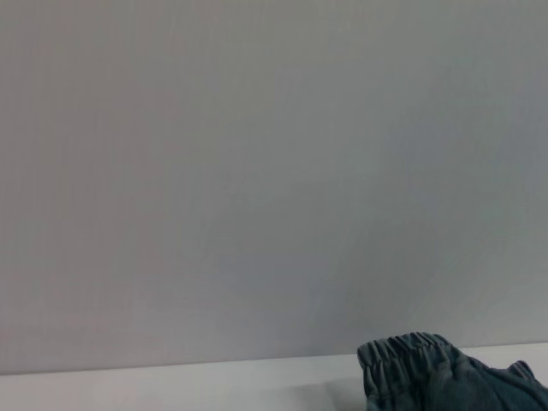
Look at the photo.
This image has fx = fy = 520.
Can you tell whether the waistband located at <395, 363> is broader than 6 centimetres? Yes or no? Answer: No
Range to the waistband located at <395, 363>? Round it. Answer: 39 centimetres
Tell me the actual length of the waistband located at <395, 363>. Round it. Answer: 7 centimetres
